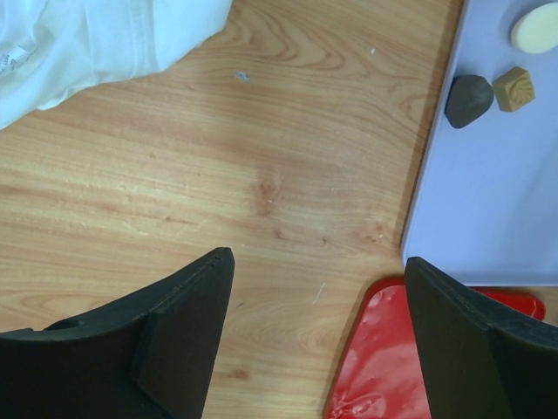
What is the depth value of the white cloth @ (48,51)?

17.4 cm

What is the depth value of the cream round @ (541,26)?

21.7 cm

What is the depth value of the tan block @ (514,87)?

23.1 cm

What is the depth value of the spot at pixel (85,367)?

6.0 cm

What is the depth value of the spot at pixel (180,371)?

9.8 cm

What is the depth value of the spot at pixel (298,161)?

25.8 cm

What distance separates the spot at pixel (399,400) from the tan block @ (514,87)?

30.9 cm

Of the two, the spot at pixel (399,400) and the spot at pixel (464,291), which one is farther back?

the spot at pixel (399,400)

